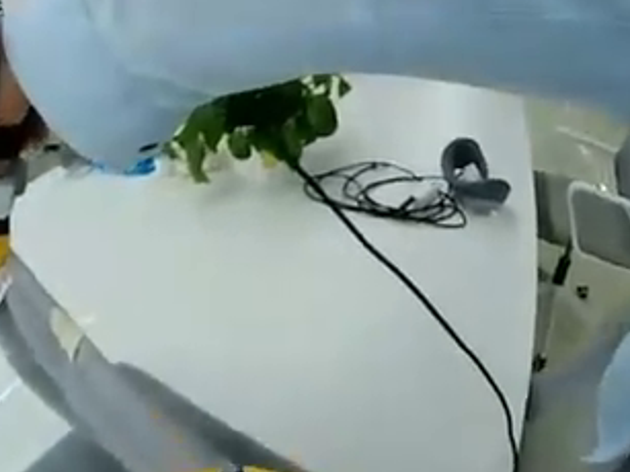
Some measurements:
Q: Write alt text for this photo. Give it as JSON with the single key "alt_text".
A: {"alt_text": "A white table with a leafy green plant, a loosely coiled black cable and a curved grey object, partly blocked by a pale blue shape at the top."}
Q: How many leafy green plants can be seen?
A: Just one
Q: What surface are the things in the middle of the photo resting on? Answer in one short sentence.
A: They are resting on a plain white tabletop.
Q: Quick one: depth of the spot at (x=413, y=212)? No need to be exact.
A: 79 cm
